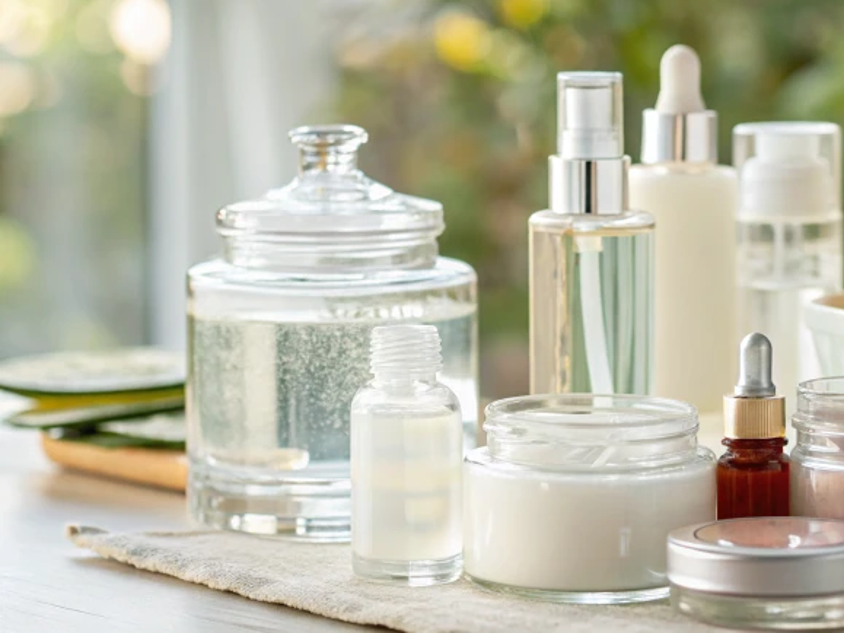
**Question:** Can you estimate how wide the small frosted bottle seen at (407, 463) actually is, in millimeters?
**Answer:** I'd estimate 32 mm.

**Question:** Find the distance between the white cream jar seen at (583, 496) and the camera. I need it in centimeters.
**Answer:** Maybe 66 cm.

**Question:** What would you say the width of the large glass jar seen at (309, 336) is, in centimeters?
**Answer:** About 10 cm, judging by the image.

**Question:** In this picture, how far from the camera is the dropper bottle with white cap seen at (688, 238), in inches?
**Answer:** About 34 in.

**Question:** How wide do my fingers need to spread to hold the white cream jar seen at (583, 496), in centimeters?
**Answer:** It measures about 8 cm.

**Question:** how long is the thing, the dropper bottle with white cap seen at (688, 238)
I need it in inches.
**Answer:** Around 5 in long.

